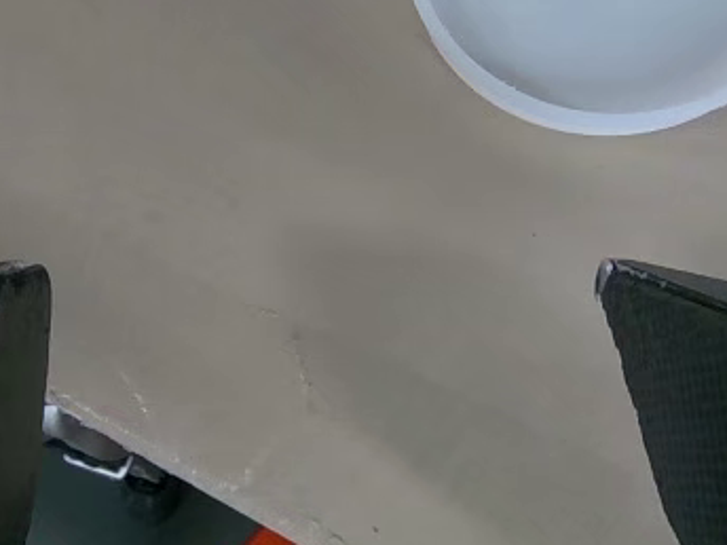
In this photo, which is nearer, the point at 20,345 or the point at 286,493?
the point at 20,345

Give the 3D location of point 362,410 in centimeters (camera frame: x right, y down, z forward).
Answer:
(-0.1, 2.4, 14.5)

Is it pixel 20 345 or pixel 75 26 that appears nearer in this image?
pixel 20 345

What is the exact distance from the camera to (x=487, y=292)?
14.5 centimetres

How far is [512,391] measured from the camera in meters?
0.143

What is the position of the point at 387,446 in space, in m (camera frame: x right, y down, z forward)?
(0.004, 0.030, 0.144)

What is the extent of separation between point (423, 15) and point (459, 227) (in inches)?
1.54

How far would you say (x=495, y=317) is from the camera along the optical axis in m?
0.144

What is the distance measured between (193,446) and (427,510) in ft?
0.137

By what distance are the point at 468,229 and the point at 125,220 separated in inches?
2.49

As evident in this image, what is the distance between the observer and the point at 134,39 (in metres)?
0.155

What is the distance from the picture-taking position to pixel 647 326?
96mm

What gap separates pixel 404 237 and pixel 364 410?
3.1 centimetres

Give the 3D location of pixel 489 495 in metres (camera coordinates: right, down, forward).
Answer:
(0.020, 0.036, 0.141)

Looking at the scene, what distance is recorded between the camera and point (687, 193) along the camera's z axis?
14.3 cm

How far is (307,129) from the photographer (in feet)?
0.495

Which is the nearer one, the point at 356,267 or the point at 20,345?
the point at 20,345

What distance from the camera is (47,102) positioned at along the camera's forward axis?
6.12 inches

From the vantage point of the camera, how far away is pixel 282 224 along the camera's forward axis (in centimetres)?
15.0

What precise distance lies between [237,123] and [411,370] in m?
0.055

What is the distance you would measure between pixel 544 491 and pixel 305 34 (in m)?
0.090
